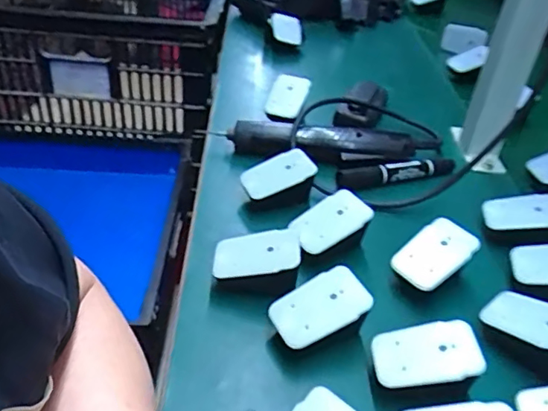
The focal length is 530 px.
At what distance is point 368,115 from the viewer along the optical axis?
0.645 m

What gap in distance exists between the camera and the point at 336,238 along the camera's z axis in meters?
0.445

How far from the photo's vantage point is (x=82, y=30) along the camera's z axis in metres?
0.892

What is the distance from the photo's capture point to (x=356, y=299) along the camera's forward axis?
378 millimetres

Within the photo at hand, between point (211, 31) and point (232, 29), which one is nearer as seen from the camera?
point (211, 31)

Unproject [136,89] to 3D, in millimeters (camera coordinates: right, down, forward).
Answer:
(-242, -204, 941)

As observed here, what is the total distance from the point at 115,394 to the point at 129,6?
1.353 metres

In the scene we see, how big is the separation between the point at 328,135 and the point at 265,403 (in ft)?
1.038

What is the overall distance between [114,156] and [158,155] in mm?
87

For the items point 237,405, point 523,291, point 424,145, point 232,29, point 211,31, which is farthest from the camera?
point 232,29

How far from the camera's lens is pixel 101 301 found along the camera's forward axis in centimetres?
31.8

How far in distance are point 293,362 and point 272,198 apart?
16.9 cm

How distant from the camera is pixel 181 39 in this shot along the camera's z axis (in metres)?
0.882

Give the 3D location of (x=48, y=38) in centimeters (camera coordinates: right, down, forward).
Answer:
(-38.1, -28.2, 90.0)

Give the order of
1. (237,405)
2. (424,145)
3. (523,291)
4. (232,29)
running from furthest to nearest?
1. (232,29)
2. (424,145)
3. (523,291)
4. (237,405)

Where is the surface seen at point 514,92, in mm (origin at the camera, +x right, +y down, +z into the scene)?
(279, -131, 619)

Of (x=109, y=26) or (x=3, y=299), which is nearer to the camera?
(x=3, y=299)

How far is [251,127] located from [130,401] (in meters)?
0.368

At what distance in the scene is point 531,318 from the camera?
388 millimetres

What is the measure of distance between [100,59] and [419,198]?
64.0cm

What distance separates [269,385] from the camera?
0.369 metres

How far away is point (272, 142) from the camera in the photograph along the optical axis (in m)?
0.574

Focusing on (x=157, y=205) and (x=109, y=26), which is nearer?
(x=109, y=26)
